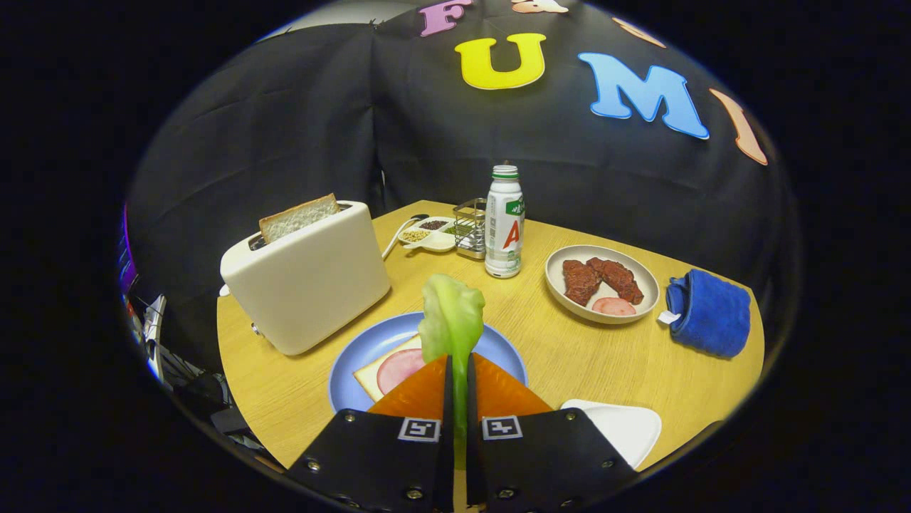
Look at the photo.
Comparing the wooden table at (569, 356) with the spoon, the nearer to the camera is the wooden table.
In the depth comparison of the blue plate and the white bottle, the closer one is the blue plate.
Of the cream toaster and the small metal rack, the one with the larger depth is the small metal rack.
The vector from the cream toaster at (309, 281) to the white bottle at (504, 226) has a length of 11.2 inches.
